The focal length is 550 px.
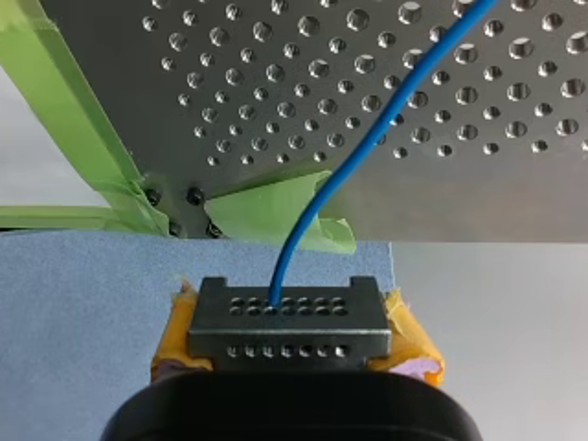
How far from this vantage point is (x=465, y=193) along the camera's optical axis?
0.942ft

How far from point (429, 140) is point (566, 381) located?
26.5 cm

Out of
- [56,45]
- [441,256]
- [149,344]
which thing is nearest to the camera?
[56,45]

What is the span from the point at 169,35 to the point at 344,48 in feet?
0.258

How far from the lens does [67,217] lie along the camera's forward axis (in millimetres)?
393

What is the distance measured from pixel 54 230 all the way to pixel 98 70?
0.580ft

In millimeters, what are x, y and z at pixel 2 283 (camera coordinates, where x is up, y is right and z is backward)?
(-52, -240, -450)

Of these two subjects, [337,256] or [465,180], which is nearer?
[465,180]

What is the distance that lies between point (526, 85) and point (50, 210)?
315 millimetres

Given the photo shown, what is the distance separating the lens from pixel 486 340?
403 millimetres

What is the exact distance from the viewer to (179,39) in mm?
250

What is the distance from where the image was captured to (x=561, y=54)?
0.220 metres

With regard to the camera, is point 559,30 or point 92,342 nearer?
point 559,30

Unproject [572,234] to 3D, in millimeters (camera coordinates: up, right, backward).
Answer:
(-7, 145, -294)

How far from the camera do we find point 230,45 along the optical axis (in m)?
0.247

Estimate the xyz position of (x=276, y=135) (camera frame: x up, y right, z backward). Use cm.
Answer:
(4.3, -0.9, -28.2)

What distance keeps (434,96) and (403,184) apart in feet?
0.189

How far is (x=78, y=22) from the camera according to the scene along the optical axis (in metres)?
0.255

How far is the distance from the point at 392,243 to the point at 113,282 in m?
0.221

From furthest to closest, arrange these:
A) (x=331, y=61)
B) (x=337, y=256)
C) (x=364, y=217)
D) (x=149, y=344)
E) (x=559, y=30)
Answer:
(x=149, y=344), (x=337, y=256), (x=364, y=217), (x=331, y=61), (x=559, y=30)

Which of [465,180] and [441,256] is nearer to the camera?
[465,180]

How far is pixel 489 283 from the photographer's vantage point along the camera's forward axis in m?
0.354

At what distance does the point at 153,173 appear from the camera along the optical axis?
12.83 inches
